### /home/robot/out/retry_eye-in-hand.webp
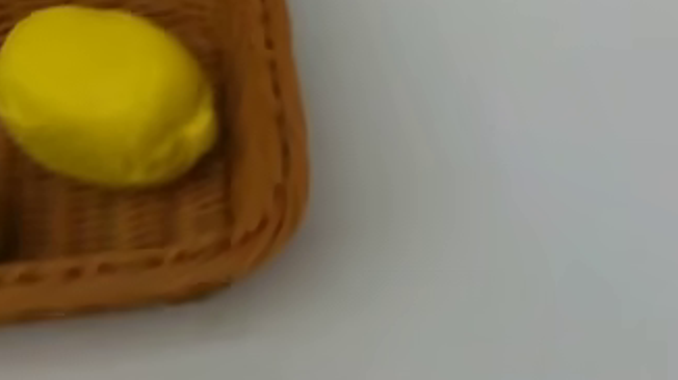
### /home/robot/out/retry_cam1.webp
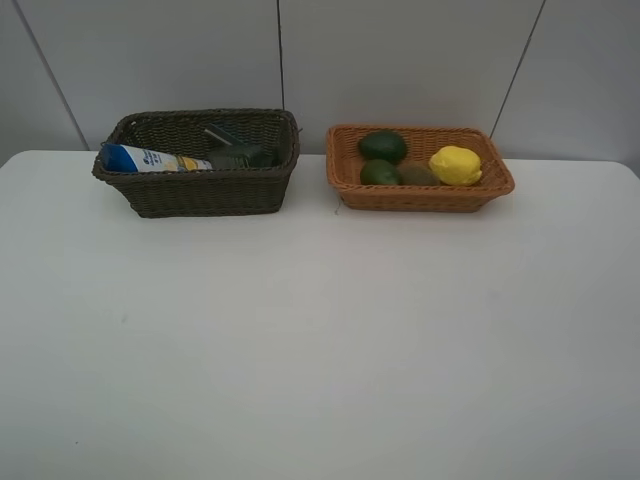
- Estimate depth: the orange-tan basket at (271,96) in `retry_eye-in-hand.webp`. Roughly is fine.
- 44 centimeters
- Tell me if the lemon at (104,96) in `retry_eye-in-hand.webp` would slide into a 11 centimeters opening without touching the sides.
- yes
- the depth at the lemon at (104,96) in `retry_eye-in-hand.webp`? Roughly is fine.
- 44 centimeters
